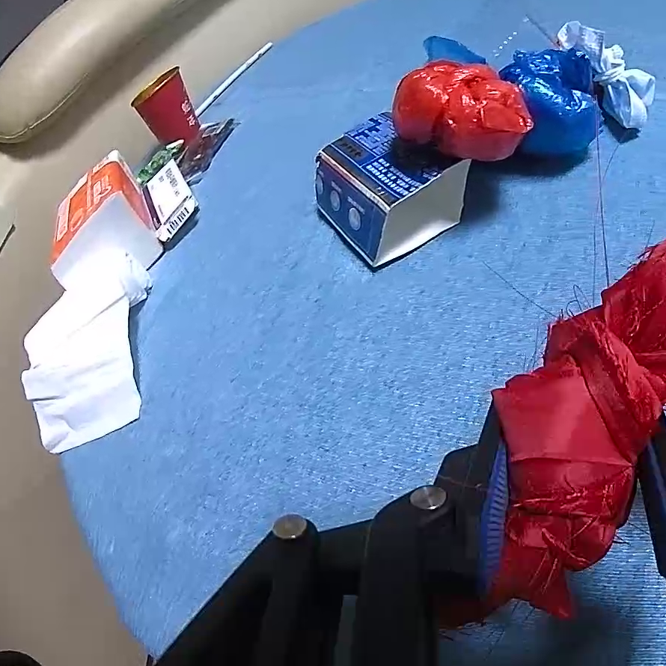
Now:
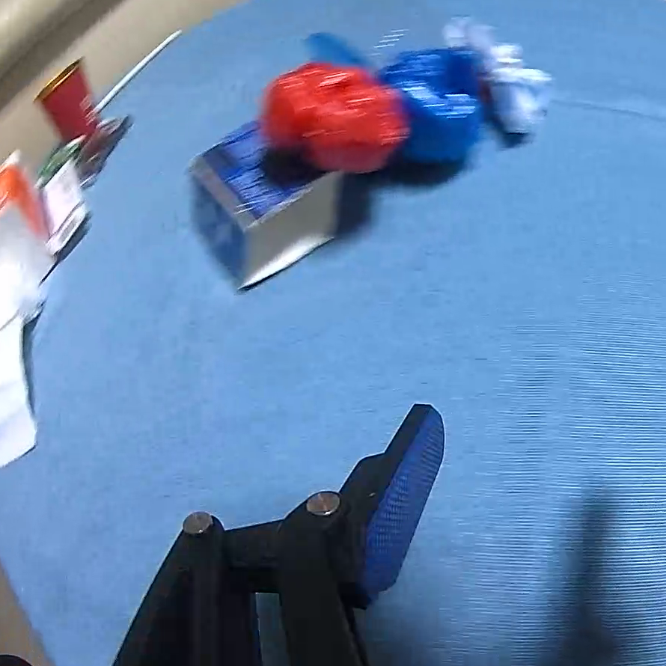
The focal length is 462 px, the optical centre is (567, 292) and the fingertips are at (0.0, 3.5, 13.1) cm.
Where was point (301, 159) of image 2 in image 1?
[434, 147]
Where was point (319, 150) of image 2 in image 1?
[453, 139]
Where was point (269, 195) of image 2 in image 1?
[402, 181]
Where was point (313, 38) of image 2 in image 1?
[430, 40]
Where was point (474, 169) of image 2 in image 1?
[590, 161]
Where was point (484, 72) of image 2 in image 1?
[599, 71]
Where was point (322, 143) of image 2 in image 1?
[456, 132]
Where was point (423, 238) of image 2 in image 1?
[547, 224]
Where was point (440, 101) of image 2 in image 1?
[559, 97]
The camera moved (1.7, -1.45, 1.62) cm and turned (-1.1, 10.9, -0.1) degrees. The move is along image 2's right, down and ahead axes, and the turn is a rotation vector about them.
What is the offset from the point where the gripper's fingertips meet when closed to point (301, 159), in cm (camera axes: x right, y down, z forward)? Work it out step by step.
Match in image 1: (434, 147)
Lens distortion: too large to triangulate
Estimated depth ≈ 18.5 cm
Right of the camera ≈ -12.6 cm
Down from the camera ≈ -6.3 cm
From the fingertips = (right, down, depth) - fingertips = (-12.6, -6.3, 18.5) - (0.0, 3.5, 13.1) = (-12.6, -9.8, 5.4) cm
Between the fingers? no
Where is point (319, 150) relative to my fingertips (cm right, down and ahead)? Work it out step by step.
Match in image 1: (453, 139)
Lens distortion: too large to triangulate
Estimated depth ≈ 17.4 cm
Right of the camera ≈ -10.9 cm
Down from the camera ≈ -6.2 cm
From the fingertips = (right, down, depth) - fingertips = (-10.9, -6.2, 17.4) - (0.0, 3.5, 13.1) = (-10.9, -9.7, 4.3) cm
Between the fingers? no
